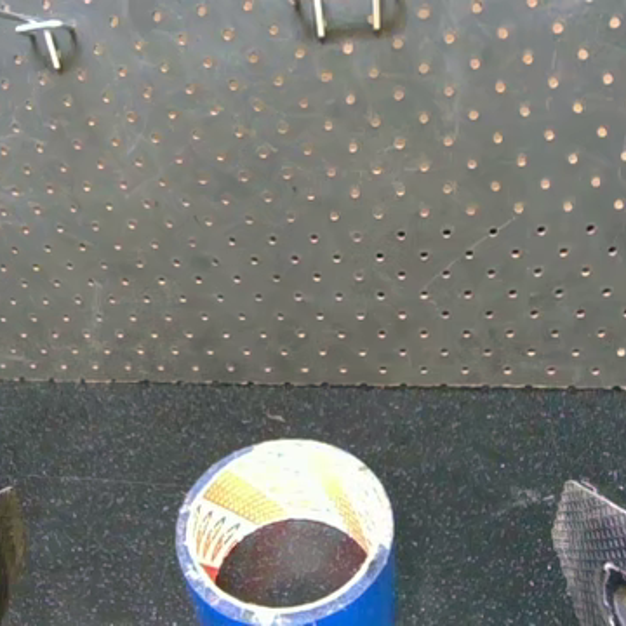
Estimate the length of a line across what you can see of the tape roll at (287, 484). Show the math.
True size: about 8.5 cm
Edge pixels: (176, 532), (392, 532)
Size in pixels = 392 - 176 = 216 px
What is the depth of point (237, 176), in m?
0.332
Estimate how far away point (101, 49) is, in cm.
31.5
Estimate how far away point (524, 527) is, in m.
0.270
